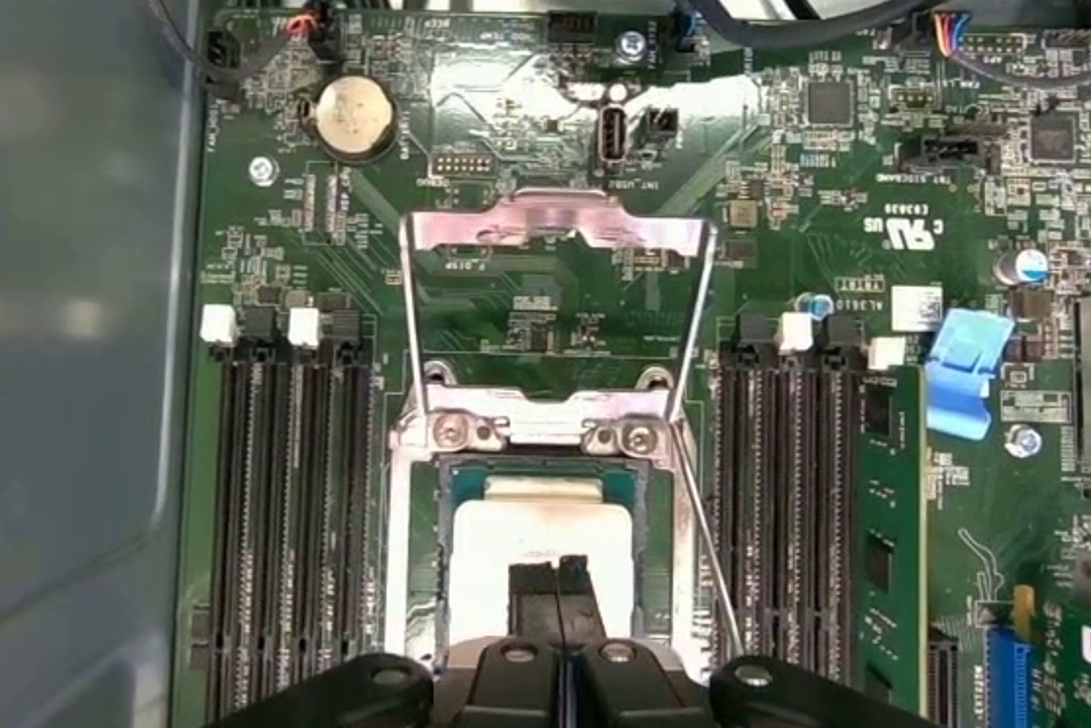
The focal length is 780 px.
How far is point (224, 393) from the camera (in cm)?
19.1
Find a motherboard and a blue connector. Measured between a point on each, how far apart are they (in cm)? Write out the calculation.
Motherboard: at (530, 261), depth ≈ 19.9 cm
Blue connector: at (966, 354), depth ≈ 19.1 cm
Gap in the image plane ≈ 11.0 cm
Depth gap = 19.9 - 19.1 = 0.8 cm
Distance = sqrt(gap in the image plane^2 + depth gap^2) = sqrt(11.0^2 + 0.8^2) = 11.0 cm
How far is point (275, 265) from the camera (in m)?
0.20
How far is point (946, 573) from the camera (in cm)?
19.2
